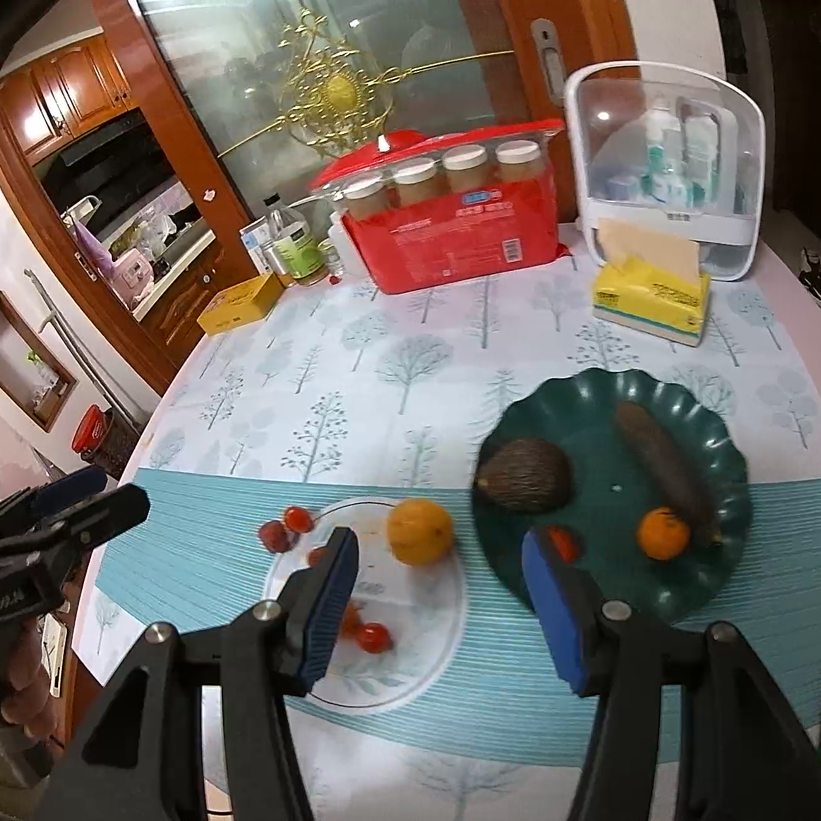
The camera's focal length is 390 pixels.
Input: After a top-bottom mirror of this image, would the part of the green leaf-shaped dish @ (569,414) sit in the left or right half? Answer in JSON.
Output: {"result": "right"}
Input: After mirroring the image left-to-right, which would appear higher, the cherry tomato @ (373,636) or the avocado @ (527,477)? Answer in JSON.
Output: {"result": "the avocado"}
Input: From the camera's perspective, is 'to the right of the cherry tomato @ (373,636)' a wrong description of where the avocado is? Answer in JSON.
Output: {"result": "no"}
Input: In a mirror-image copy of the picture, is the avocado farther right than the cherry tomato @ (373,636)? Answer in JSON.
Output: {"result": "no"}
